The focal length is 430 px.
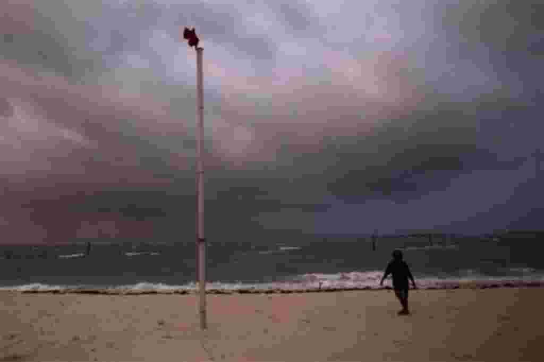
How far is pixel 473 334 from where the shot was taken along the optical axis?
352 inches

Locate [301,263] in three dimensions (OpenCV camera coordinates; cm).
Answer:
(344, 963, 5022)

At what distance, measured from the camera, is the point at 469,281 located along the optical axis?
75.0 ft

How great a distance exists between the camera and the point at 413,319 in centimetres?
1086

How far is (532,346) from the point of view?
7852 mm

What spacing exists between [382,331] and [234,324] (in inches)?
139

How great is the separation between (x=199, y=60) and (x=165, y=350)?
20.7 feet

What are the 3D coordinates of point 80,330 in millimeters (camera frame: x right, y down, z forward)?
(-4503, 3528, 10125)

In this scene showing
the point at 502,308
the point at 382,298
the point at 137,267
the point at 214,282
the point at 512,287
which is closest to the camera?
the point at 502,308

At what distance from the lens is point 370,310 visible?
12398mm

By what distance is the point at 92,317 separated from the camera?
12.0 meters

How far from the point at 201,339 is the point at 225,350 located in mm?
1031

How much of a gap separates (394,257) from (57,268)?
50273 mm

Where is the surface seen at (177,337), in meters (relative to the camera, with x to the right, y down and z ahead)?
(-1.99, 3.29, 9.02)

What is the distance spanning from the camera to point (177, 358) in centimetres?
748

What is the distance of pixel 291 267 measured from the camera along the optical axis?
4516 centimetres

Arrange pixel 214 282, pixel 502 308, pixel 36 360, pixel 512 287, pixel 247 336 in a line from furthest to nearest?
pixel 214 282 > pixel 512 287 > pixel 502 308 > pixel 247 336 > pixel 36 360

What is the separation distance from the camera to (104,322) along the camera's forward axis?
36.7 ft

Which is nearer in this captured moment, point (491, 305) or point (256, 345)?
point (256, 345)

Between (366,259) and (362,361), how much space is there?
5120 centimetres

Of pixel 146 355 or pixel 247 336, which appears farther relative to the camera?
pixel 247 336

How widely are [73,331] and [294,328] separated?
5.16m
